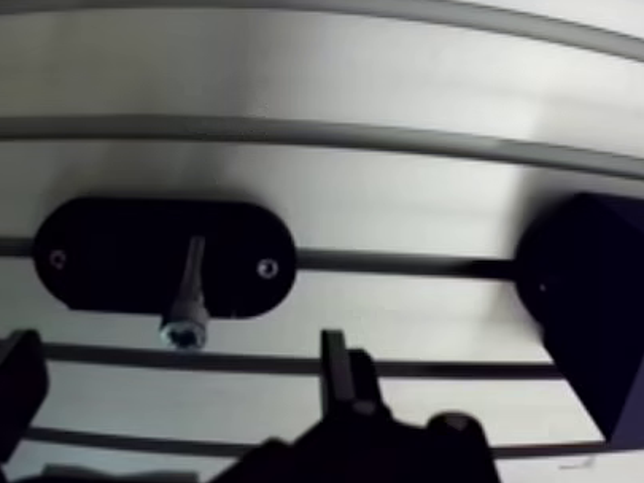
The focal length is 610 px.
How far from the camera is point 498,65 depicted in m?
0.22

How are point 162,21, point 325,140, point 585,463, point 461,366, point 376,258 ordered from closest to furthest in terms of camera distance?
point 162,21, point 325,140, point 376,258, point 461,366, point 585,463

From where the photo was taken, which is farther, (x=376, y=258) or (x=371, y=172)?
(x=376, y=258)

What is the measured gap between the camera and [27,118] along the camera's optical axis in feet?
0.71

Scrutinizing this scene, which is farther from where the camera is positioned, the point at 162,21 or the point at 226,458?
the point at 226,458

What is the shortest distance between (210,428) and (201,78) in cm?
15.6

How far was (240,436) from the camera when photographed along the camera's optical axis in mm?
272

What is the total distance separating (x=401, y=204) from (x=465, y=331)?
66 mm

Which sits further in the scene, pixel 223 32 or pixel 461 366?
pixel 461 366

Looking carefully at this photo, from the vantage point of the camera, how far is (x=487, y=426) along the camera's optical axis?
280 mm

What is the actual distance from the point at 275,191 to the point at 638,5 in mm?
166

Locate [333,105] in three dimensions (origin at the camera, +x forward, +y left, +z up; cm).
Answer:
(21.8, -0.4, 4.9)

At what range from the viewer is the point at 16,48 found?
20.1 centimetres

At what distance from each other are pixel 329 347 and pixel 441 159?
0.10m

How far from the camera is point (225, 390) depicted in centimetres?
26.1

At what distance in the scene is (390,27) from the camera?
0.688 feet

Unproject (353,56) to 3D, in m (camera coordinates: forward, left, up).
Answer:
(0.213, -0.012, 0.067)

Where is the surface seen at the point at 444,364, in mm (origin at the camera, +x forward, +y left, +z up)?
(272, -56, -56)

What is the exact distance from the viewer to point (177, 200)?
0.23 metres

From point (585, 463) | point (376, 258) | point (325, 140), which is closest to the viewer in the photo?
point (325, 140)

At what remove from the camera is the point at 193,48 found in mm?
208

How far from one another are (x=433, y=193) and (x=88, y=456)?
8.08 inches

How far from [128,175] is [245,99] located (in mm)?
54
